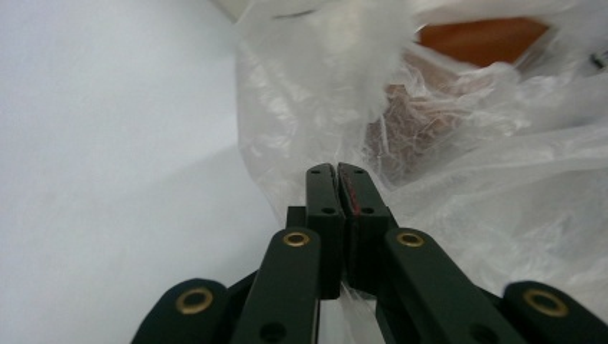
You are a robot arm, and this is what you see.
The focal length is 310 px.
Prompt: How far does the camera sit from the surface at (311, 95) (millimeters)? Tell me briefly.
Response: 192 millimetres, roughly.

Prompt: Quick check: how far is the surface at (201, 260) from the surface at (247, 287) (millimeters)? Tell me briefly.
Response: Roughly 99 millimetres.

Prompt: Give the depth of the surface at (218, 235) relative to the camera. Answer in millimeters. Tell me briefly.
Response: Close to 164 millimetres.

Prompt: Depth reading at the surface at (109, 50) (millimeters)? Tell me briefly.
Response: Estimated at 243 millimetres.

